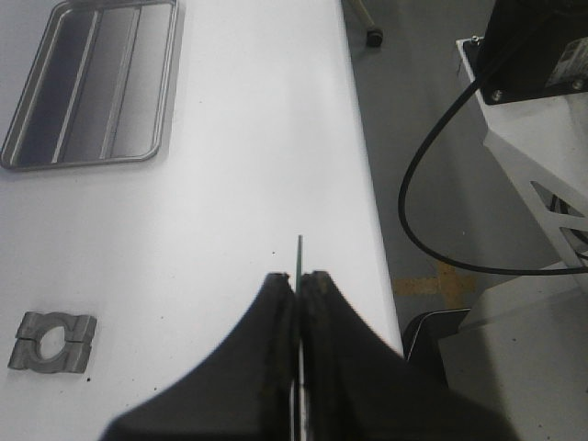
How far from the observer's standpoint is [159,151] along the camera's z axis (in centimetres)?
40.9

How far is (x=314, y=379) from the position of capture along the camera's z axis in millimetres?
85

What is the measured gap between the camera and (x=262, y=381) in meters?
0.068

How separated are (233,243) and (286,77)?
0.184 metres

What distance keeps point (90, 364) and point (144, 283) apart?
0.064 meters

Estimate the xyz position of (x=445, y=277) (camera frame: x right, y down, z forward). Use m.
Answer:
(0.365, 0.187, 1.097)

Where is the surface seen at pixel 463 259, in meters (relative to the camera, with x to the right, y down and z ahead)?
(0.422, 0.149, 1.132)

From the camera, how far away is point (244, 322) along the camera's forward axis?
0.095 m

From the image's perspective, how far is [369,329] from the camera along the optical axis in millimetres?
90

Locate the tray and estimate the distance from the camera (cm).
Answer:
(110, 83), 45.8 cm

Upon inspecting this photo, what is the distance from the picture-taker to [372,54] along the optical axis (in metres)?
1.507

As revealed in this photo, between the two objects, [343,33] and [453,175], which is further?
[453,175]

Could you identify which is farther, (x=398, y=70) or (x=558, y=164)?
(x=398, y=70)

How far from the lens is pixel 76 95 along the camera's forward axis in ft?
1.483

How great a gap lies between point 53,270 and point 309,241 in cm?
20.1

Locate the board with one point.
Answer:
[299,250]

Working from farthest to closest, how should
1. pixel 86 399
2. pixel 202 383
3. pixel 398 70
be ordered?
1. pixel 398 70
2. pixel 86 399
3. pixel 202 383

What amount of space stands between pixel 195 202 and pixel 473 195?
1.019 meters

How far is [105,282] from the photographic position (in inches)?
13.65
